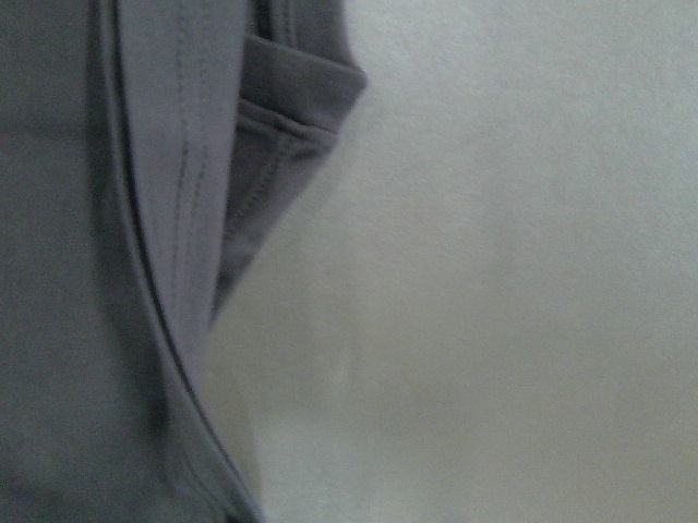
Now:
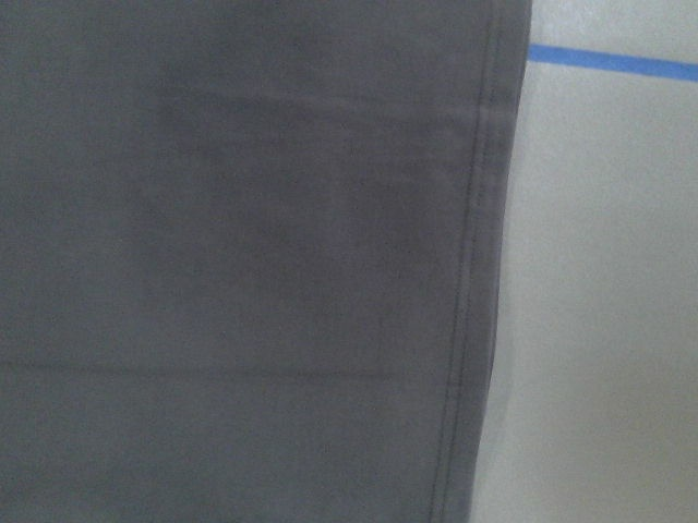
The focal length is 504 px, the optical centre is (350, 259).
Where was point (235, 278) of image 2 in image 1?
out of view
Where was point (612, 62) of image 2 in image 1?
out of view
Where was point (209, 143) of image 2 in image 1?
out of view
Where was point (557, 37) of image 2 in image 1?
out of view
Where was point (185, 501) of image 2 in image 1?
out of view
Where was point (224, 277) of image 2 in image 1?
out of view
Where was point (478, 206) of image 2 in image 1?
out of view
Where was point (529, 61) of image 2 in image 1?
out of view
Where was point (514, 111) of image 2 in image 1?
out of view
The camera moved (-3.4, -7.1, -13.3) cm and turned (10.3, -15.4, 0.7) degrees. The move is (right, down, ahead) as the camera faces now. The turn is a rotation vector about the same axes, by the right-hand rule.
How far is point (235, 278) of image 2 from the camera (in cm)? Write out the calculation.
Match in image 1: out of view, so can't triangulate
Depth ~ 28.6 cm
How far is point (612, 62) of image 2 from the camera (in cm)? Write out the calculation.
Match in image 1: out of view, so can't triangulate
Depth ~ 28.4 cm
